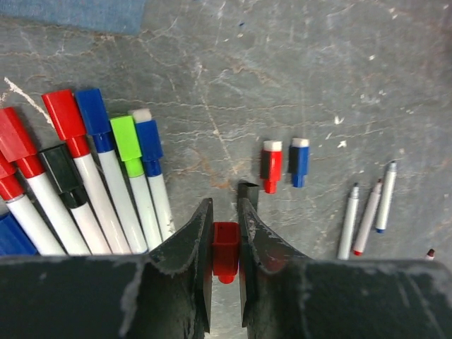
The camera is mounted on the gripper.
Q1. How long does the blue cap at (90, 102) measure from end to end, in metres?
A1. It's 0.033m long.

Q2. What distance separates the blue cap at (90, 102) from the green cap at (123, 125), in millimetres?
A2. Close to 20mm.

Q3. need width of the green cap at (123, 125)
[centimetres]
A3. 1.1cm, roughly.

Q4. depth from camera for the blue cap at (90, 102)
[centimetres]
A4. About 13.9cm from the camera.

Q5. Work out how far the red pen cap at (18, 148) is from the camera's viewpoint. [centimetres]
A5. About 12.7cm.

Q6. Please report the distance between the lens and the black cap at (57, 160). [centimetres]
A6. Depth: 13.7cm.

